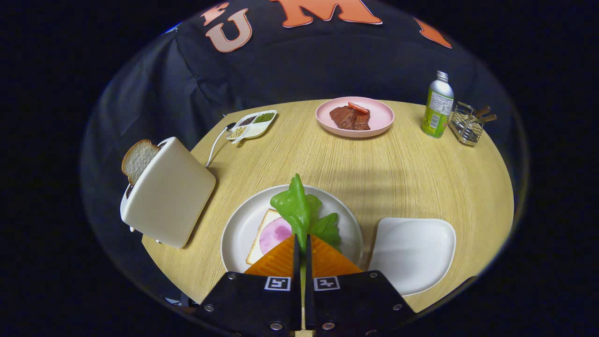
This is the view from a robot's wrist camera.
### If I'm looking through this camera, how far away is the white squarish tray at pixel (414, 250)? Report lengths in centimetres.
Maybe 14.3 cm.

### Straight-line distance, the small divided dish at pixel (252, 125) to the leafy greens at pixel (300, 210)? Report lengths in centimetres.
Estimated: 40.6 cm.

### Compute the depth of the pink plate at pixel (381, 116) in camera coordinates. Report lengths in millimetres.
It's about 349 mm away.

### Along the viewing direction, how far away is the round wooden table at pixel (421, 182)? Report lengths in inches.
The depth is 8.4 in.

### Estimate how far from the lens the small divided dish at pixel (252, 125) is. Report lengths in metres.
Close to 0.453 m.

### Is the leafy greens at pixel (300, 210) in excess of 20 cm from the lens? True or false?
false

